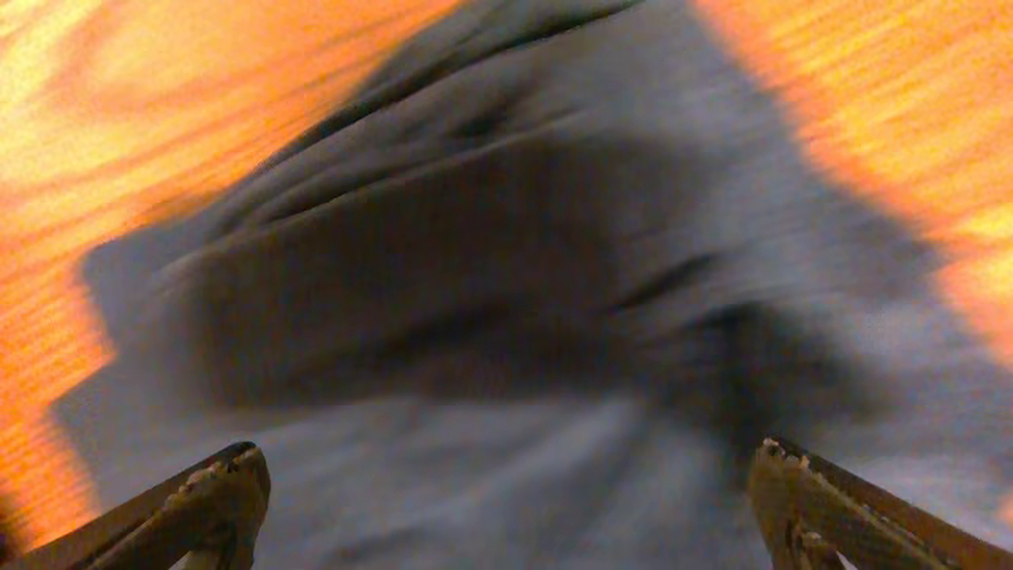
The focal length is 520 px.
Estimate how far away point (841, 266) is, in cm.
19.0
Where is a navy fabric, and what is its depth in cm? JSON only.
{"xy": [540, 285], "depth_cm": 19.8}
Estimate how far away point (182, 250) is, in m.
0.207
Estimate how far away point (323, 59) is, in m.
0.206
